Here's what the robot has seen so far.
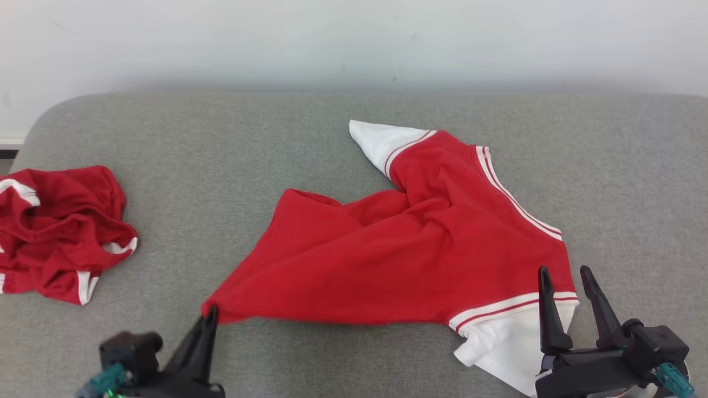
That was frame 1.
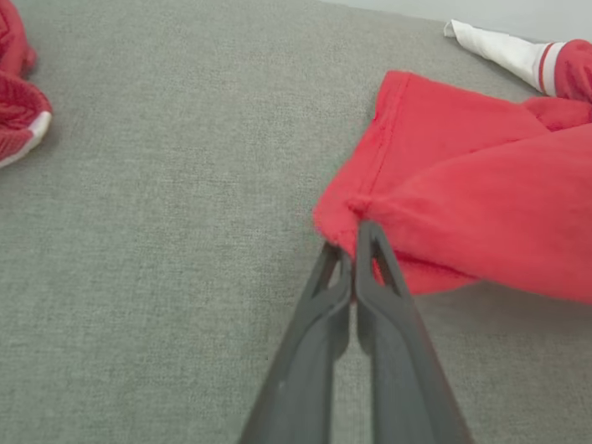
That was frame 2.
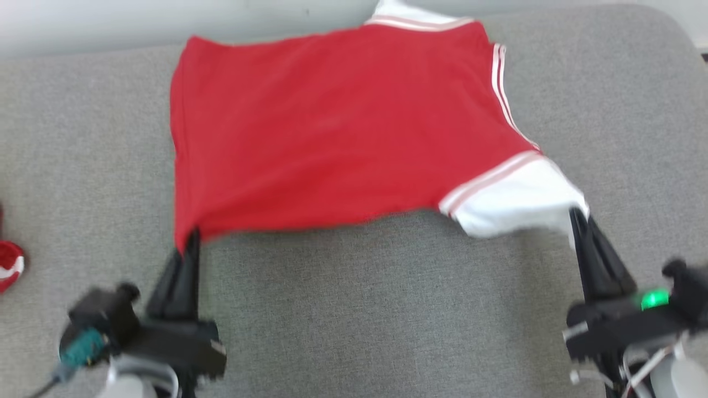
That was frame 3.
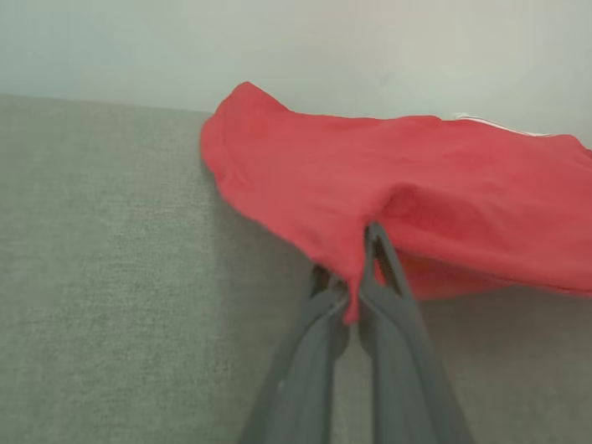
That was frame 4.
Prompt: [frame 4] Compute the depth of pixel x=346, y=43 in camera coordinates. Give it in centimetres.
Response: 47.1

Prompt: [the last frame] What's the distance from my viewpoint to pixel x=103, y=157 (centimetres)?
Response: 26.1

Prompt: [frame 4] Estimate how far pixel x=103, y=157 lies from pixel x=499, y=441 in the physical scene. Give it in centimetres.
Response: 26.0

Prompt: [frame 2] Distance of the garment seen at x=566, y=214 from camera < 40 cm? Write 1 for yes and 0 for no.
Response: 1

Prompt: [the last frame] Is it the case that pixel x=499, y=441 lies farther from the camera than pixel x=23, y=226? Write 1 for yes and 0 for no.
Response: 0

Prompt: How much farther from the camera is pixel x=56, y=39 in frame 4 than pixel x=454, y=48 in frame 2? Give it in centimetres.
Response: 7.9

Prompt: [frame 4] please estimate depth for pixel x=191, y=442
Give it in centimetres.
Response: 14.4

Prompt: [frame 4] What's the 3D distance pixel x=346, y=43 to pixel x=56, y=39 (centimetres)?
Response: 30.1

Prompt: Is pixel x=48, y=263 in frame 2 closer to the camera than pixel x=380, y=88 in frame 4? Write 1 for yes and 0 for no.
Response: 1

